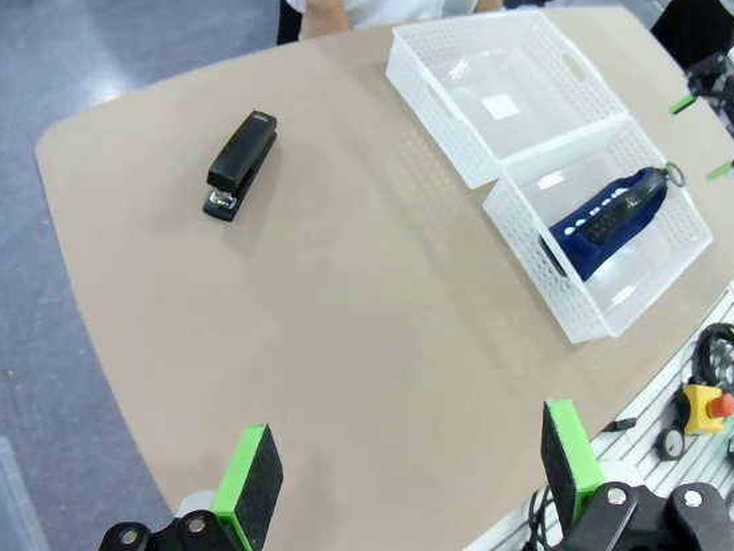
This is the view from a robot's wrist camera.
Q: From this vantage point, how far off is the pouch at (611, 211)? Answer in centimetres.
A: The pouch at (611, 211) sits about 48.5cm away.
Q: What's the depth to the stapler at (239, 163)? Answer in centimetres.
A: I'd say 42.9cm.
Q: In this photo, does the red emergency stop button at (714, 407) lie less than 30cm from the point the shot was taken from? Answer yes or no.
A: No.
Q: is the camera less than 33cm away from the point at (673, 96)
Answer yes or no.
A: No.
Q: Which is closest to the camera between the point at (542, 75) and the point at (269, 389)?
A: The point at (269, 389), I think.
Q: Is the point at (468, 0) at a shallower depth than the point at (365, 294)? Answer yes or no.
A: No.
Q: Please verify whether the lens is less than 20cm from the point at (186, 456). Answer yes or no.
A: No.
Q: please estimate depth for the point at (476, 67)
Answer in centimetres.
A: I'd say 65.0cm.
